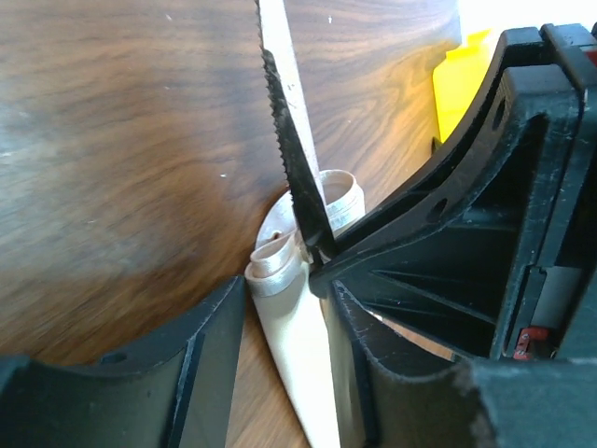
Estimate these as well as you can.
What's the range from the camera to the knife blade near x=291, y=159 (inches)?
Approx. 5.3 inches.
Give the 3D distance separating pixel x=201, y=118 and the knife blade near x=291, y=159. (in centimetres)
Approx. 3.8 centimetres.
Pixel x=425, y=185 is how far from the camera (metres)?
Approx. 0.137 metres.
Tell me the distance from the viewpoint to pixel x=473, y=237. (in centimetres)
Approx. 11.7 centimetres.
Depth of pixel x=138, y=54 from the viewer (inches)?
Approx. 4.6 inches.
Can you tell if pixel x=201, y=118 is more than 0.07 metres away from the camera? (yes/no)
Yes.
